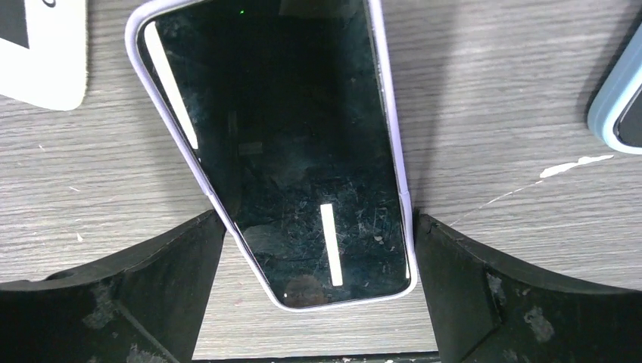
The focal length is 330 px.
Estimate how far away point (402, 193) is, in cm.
13.5
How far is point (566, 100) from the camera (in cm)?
11.7
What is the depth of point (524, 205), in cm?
14.7
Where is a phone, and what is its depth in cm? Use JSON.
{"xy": [263, 71], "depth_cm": 10.6}
